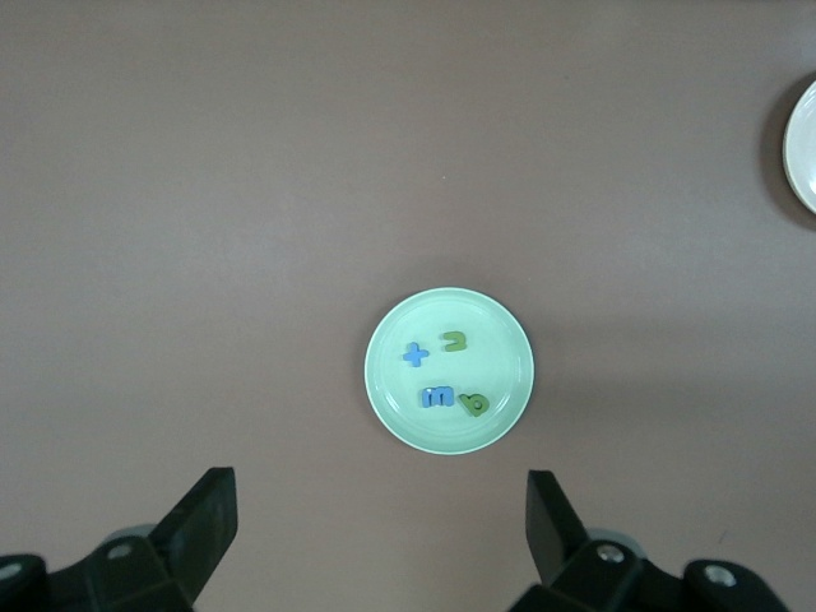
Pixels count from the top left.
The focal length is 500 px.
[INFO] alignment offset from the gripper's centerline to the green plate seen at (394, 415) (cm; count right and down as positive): (-1.2, 10.2)
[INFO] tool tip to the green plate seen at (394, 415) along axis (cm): 43.1
